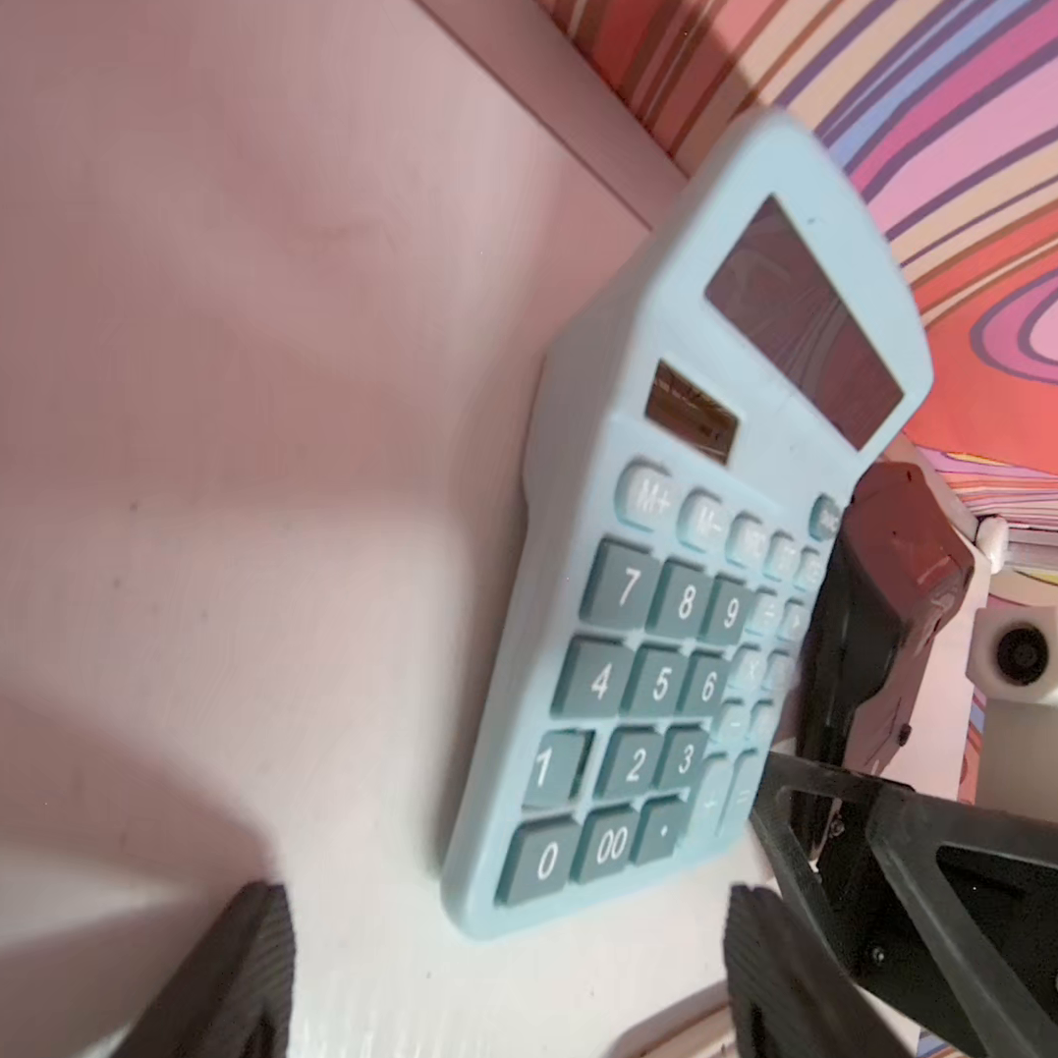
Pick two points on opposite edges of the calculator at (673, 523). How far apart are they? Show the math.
Actual span ~ 13.8 cm
Endpoints: (500, 934), (828, 156)
Apparent span = sqrt((828 - 500)**2 + (934 - 156)**2) = 844 px
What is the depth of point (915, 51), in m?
0.14
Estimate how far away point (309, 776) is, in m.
0.10
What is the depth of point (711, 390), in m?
0.12
